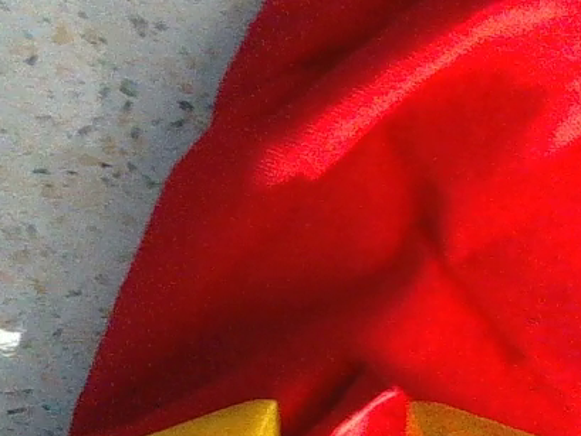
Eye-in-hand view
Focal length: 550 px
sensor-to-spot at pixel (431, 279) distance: 10 centimetres.
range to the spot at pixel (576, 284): 11 centimetres.
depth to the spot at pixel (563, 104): 9 centimetres.
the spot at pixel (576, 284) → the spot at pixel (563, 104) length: 4 centimetres.
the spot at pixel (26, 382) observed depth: 11 centimetres.
